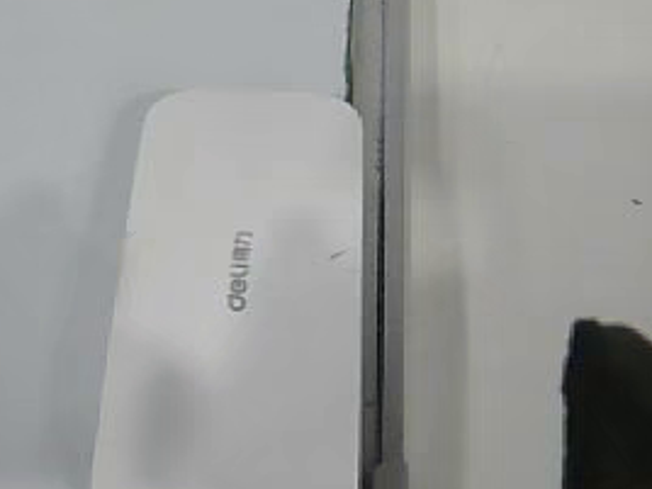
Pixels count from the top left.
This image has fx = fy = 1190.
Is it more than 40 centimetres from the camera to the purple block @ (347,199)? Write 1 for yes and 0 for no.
I don't see any purple block in this image.
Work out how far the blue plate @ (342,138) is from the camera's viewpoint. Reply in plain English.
I don't see a blue plate.
